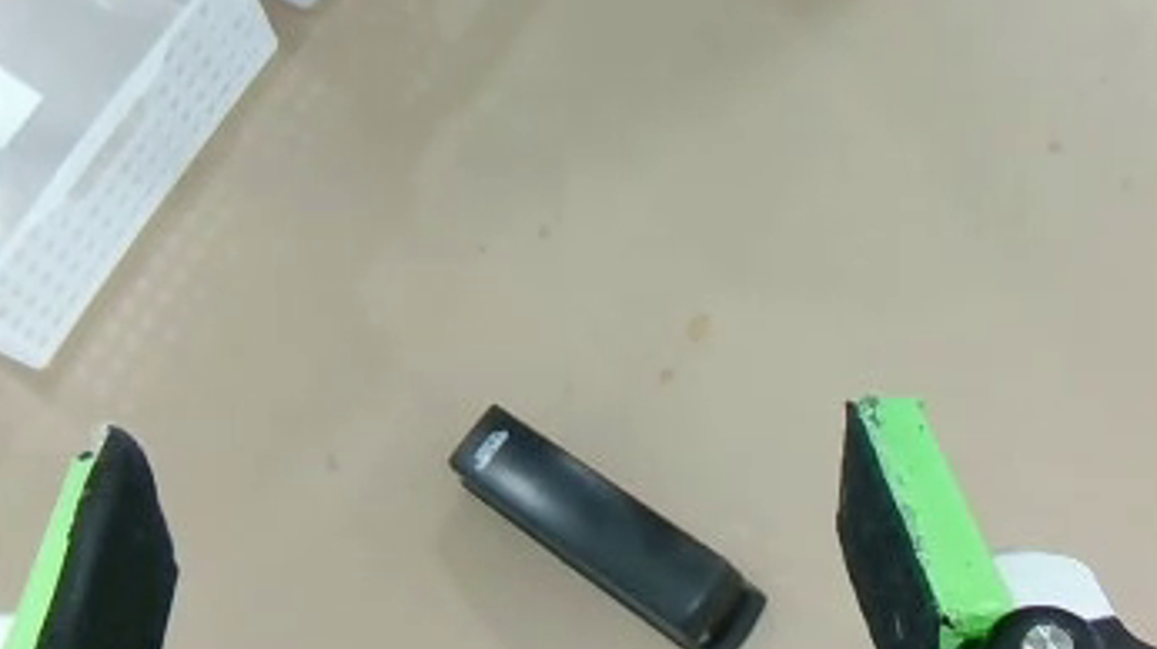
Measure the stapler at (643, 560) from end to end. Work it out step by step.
True size: about 11.9 cm
Opposite edges: (470, 434), (748, 637)
Size in pixels = sqrt((748 - 470)^2 + (637 - 434)^2) = 344 px
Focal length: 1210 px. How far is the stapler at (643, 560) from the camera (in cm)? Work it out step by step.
Depth = focal length * true size / size in pixels = 1210 * 11.9 / 344 = 41.9 cm
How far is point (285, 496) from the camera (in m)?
0.45
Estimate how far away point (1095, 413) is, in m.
0.42
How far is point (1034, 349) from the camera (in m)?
0.43
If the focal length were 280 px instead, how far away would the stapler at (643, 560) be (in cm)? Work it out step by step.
Depth = focal length * true size / size in pixels = 280 * 11.9 / 344 = 9.7 cm
